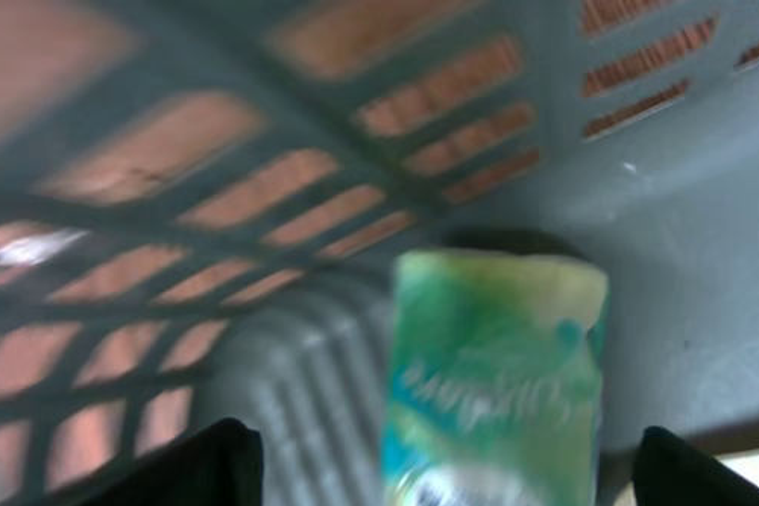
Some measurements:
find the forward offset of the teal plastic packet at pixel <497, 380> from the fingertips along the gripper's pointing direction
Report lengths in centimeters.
2.5 centimeters

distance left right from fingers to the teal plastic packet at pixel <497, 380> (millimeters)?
right 14 millimeters

